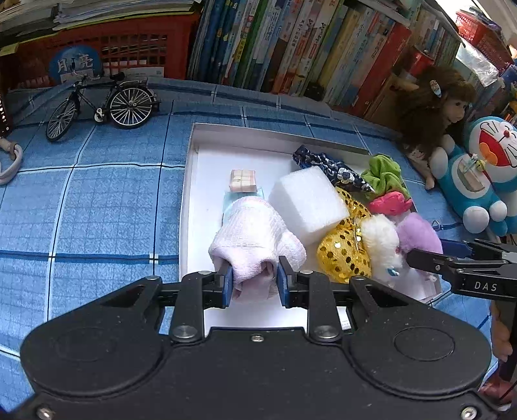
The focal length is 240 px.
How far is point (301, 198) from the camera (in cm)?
21.4
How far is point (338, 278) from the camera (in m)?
0.208
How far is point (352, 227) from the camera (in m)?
0.228
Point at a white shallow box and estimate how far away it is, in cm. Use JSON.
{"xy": [218, 149], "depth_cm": 28.7}
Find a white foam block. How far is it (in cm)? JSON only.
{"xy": [304, 196], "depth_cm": 21.6}
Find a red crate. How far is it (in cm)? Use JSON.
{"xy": [157, 41], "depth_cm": 26.0}
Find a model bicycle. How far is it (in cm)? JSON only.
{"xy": [130, 104], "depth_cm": 28.2}
